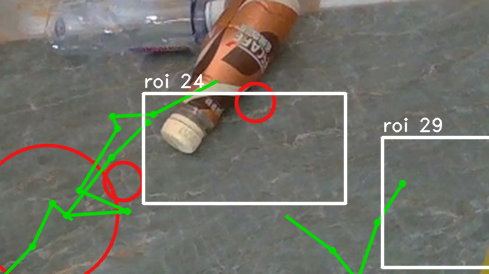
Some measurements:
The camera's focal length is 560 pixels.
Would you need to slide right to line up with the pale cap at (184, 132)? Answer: No
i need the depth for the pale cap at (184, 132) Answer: Roughly 43.6 centimeters from the viewpoint.
